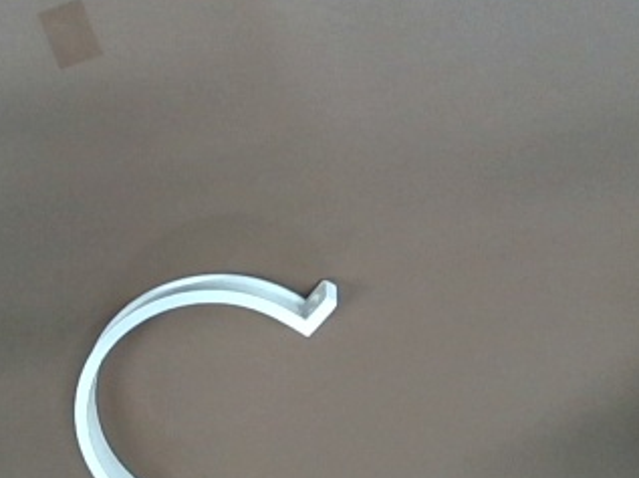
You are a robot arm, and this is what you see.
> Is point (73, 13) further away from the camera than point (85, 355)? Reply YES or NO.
NO
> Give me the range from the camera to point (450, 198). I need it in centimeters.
That's 42.8 centimetres.
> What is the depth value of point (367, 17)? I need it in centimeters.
Looks like 39.4 centimetres.
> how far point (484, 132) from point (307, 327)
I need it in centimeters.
Just about 13.9 centimetres.
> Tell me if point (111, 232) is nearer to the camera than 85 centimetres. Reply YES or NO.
YES
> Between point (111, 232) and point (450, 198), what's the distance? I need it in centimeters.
Close to 18.4 centimetres.
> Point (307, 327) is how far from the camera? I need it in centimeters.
The camera is 41.8 centimetres from point (307, 327).
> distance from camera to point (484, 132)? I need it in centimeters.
The camera is 41.8 centimetres from point (484, 132).
